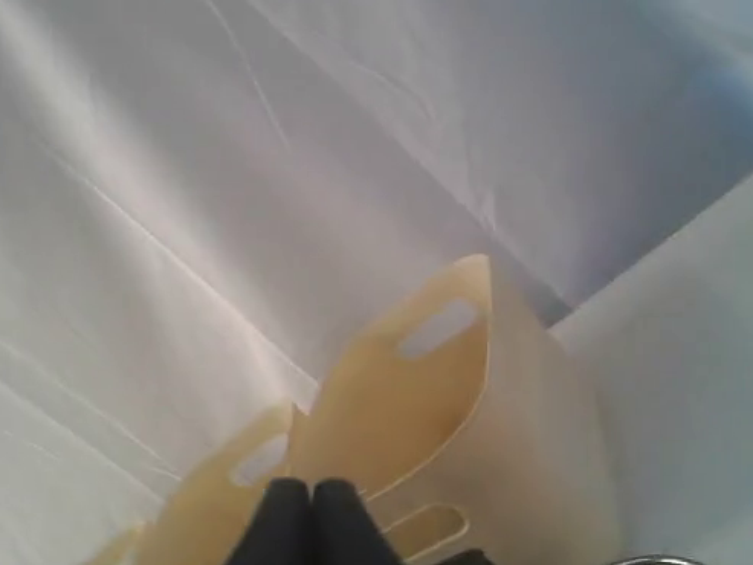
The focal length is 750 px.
How distant is the square bin @ (x=523, y=460) from the gripper fingertips?
Answer: approx. 11.5 inches
